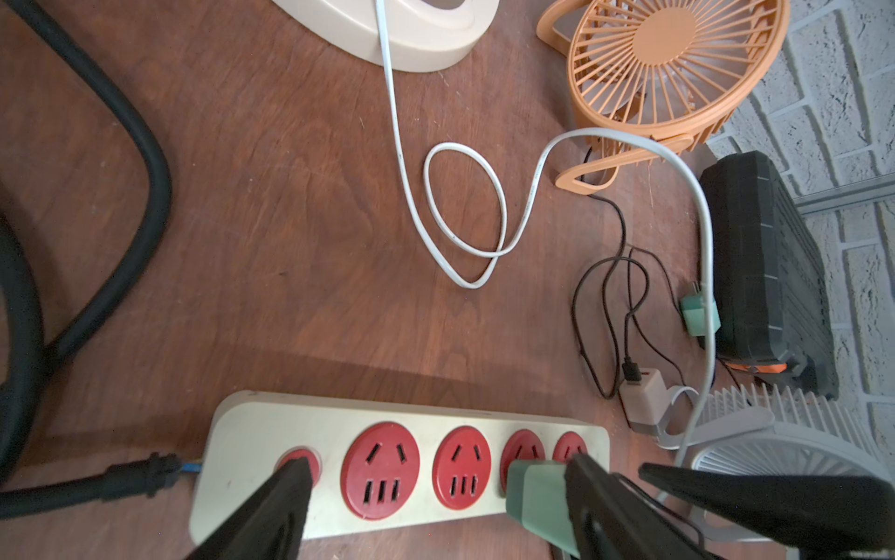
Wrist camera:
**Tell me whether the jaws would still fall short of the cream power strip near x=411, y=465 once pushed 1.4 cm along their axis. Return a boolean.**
true

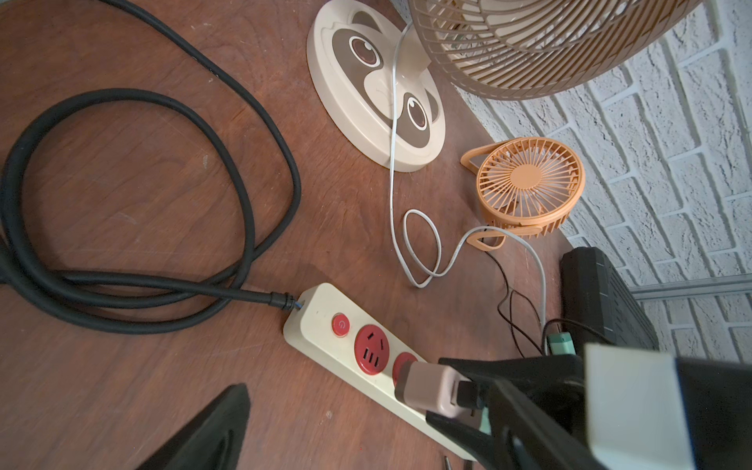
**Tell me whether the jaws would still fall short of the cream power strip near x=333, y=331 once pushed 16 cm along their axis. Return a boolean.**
false

